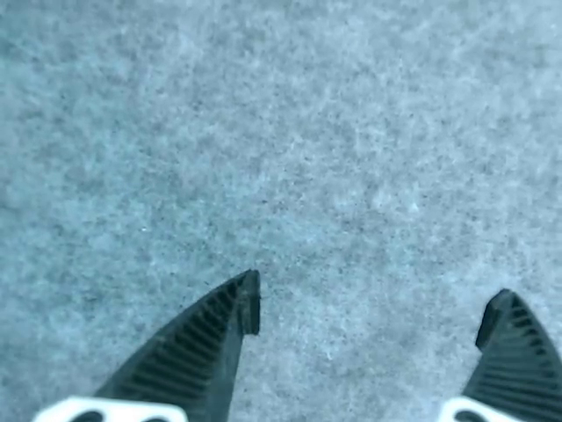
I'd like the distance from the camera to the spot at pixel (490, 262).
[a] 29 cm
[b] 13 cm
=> [b]
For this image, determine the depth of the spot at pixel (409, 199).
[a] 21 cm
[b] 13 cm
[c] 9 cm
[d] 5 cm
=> [b]
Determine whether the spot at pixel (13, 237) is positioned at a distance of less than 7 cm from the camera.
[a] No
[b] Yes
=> [a]
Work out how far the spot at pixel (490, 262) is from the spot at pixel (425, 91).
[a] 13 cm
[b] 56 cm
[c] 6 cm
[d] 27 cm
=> [c]
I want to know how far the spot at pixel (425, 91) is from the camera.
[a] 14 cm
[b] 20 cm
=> [a]
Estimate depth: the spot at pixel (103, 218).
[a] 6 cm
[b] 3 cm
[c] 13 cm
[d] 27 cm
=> [c]
